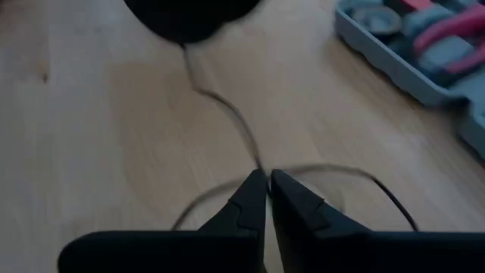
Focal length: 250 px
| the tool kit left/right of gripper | right |
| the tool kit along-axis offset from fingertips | 115 millimeters |
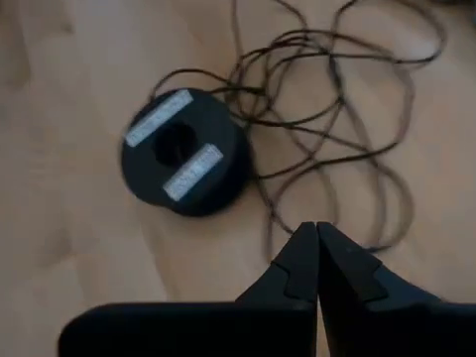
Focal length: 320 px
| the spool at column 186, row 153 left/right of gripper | left |
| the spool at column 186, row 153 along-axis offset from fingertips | 69 millimeters |
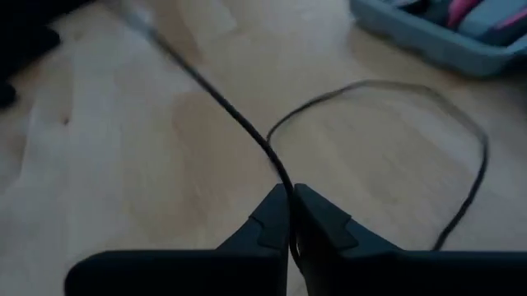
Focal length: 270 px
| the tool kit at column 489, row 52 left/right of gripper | right |
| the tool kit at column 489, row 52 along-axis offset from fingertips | 49 millimeters |
